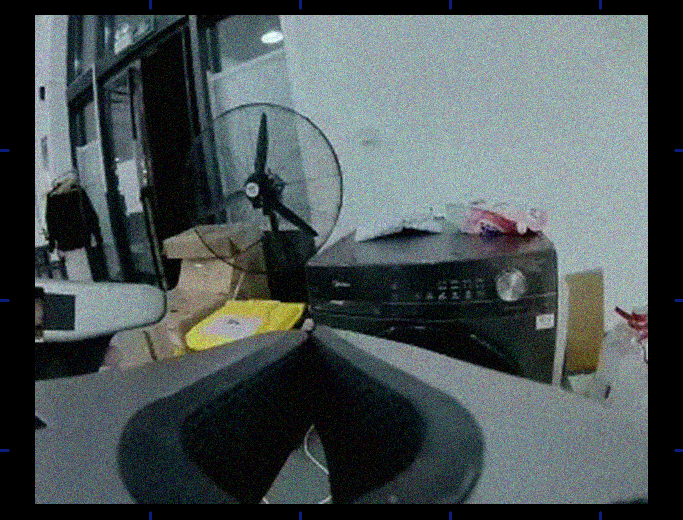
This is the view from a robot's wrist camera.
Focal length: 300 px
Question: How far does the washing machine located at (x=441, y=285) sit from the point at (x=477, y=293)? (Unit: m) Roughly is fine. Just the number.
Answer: 0.08

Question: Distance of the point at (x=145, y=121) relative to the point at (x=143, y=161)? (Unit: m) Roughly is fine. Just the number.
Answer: 0.37

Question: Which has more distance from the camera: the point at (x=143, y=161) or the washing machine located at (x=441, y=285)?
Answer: point at (x=143, y=161)

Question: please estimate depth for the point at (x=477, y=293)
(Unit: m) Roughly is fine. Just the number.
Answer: 0.62

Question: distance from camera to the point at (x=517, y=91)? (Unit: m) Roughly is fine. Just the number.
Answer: 1.04

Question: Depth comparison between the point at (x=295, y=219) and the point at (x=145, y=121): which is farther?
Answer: point at (x=145, y=121)

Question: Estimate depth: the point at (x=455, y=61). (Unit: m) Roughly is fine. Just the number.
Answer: 1.08

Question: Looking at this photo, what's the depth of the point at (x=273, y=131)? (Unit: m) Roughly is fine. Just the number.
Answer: 1.22

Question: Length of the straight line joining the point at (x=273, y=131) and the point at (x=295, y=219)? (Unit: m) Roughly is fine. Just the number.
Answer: 0.40

